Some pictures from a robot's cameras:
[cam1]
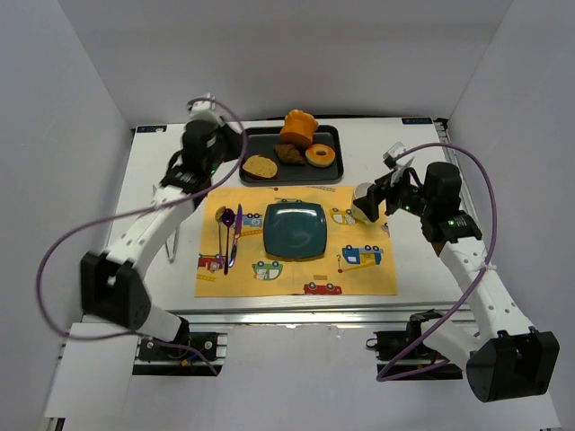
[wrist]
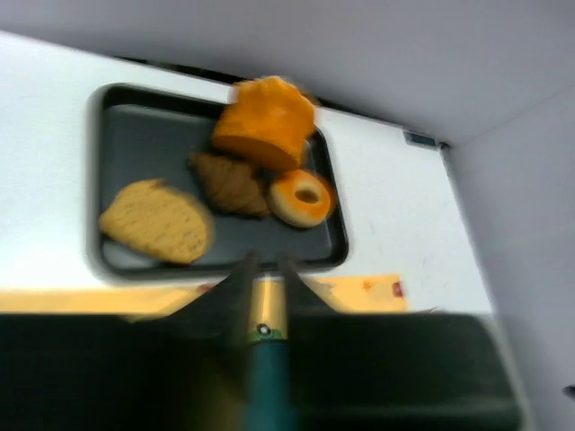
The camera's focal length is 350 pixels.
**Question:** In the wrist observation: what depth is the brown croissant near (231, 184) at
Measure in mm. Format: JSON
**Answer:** {"value_mm": 426}

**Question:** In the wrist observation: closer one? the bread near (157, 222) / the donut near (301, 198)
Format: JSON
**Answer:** {"value": "bread"}

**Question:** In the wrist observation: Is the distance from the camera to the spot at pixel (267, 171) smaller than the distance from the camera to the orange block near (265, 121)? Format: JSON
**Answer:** {"value": false}

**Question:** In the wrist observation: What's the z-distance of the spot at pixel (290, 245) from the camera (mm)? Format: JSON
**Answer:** {"value_mm": 496}

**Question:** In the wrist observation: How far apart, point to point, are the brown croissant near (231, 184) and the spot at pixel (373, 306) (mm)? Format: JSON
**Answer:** {"value_mm": 284}

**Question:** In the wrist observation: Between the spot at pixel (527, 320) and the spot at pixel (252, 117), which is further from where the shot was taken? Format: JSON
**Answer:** {"value": "spot at pixel (527, 320)"}

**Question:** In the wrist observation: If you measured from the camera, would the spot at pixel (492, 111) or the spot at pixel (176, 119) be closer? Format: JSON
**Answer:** {"value": "spot at pixel (176, 119)"}

